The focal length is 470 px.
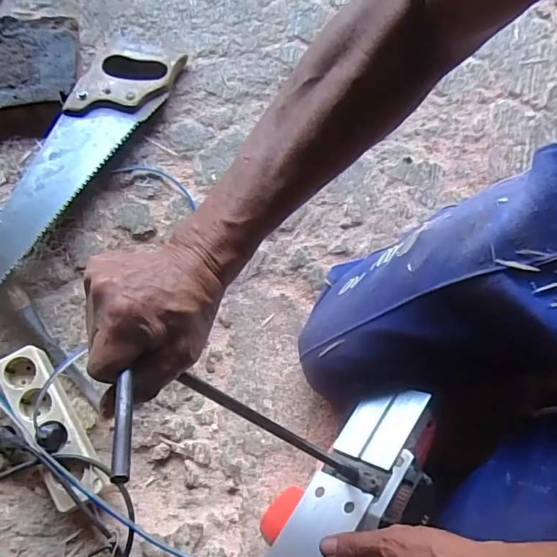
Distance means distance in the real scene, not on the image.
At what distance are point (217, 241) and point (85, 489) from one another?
0.353 meters

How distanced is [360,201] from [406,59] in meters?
0.386

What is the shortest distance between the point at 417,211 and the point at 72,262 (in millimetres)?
488

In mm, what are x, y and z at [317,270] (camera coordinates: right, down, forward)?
(51, -8, 656)

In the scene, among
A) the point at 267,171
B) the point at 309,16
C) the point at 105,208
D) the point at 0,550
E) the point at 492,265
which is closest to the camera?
the point at 267,171

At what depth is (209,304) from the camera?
12.34 inches

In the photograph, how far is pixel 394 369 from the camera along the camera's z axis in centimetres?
48.5

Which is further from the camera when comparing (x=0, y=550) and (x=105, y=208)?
(x=105, y=208)

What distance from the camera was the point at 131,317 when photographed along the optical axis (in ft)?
0.892

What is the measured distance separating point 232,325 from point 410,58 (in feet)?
1.283

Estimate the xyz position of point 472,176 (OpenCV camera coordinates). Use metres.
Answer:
(0.276, -0.141, 0.721)

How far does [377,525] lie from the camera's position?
1.296 feet

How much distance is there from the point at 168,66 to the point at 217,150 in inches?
5.60

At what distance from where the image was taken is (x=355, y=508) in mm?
419

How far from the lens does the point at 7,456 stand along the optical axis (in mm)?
529

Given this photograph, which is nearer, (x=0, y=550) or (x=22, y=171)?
(x=0, y=550)

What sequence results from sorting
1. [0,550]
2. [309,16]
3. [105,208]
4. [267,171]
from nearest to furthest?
[267,171] < [0,550] < [105,208] < [309,16]

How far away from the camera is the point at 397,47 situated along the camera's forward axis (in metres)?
0.305

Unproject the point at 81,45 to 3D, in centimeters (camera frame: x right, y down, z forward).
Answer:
(-30.3, -34.9, 74.0)

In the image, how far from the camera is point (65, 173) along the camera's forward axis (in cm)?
63.6

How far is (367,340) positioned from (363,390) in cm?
6.6

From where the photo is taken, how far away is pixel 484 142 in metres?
0.738
